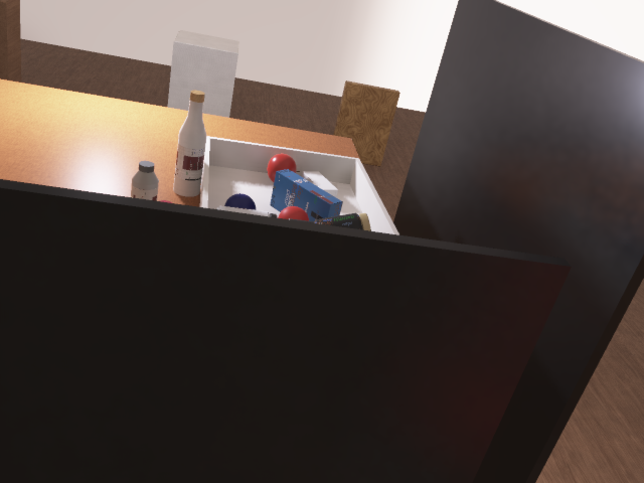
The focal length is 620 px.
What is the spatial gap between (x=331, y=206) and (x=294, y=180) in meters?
0.122

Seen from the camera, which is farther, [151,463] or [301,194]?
[301,194]

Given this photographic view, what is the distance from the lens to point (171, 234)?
66.7 cm

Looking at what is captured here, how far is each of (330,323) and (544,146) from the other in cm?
72.7

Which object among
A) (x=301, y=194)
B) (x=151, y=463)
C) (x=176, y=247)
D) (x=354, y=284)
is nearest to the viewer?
(x=176, y=247)

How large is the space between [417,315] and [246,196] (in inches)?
24.75

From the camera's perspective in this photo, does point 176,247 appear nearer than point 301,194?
Yes

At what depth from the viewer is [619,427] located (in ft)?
7.547

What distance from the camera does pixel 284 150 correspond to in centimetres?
157.2

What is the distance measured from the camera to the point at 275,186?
140.1cm

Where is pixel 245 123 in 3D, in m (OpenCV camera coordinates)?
(-0.240, -0.368, 1.921)

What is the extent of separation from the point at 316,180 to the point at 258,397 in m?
0.823

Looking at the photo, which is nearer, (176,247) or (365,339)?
(176,247)

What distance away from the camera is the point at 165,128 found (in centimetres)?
173.8

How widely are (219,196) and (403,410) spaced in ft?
2.476

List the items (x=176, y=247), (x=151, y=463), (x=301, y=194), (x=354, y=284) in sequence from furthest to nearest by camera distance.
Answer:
(x=301, y=194)
(x=151, y=463)
(x=354, y=284)
(x=176, y=247)

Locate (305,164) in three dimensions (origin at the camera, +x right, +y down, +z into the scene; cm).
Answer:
(-4.3, -20.0, 160.0)

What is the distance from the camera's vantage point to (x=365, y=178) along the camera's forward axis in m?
1.508

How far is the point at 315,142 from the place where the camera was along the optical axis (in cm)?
190.0

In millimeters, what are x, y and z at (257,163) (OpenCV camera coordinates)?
(-166, -200, 1579)

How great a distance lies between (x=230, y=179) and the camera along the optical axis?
1.512m

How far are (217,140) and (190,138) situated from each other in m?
0.216

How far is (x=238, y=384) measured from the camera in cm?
77.8
